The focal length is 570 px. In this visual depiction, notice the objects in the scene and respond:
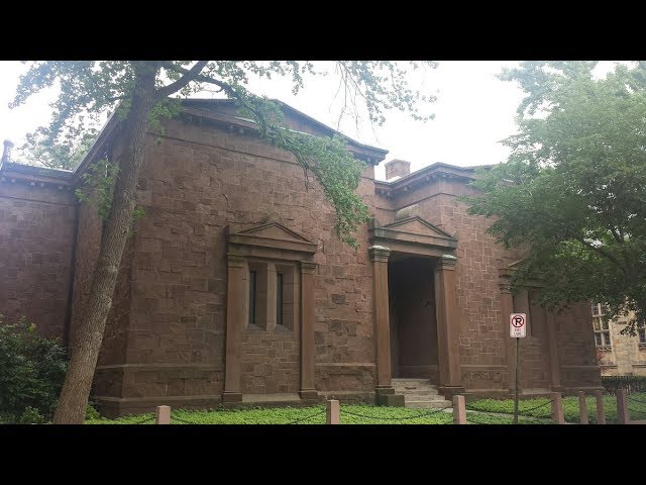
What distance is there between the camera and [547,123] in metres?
16.1

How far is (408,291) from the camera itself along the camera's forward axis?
22.9 m

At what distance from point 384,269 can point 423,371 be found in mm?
4632

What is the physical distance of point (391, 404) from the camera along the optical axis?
58.8ft

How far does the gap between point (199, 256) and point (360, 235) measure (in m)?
5.81

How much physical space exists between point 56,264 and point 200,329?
7.47m

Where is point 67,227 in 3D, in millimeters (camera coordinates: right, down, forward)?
(-9000, -515, 20219)

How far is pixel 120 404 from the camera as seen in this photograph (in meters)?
14.1

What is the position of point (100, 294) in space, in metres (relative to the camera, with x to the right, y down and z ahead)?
(-4.57, 1.07, 11.81)

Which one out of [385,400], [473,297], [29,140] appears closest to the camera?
[29,140]

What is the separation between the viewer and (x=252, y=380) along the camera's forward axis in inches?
638

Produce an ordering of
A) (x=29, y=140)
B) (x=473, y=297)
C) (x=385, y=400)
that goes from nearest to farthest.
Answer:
(x=29, y=140) → (x=385, y=400) → (x=473, y=297)

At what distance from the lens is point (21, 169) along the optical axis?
19.4 metres

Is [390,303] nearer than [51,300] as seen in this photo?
No

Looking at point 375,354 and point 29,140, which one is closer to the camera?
point 29,140

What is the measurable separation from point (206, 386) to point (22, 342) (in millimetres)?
5334

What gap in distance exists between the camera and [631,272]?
52.0ft

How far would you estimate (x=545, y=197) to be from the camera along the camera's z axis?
16.2 meters

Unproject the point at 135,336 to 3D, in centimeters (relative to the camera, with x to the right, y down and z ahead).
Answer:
(-478, 241, 1469)

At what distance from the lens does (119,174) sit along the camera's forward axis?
12922 millimetres

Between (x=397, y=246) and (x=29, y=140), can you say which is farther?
(x=397, y=246)

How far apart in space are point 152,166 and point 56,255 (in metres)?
6.55

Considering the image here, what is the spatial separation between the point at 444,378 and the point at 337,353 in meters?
4.38
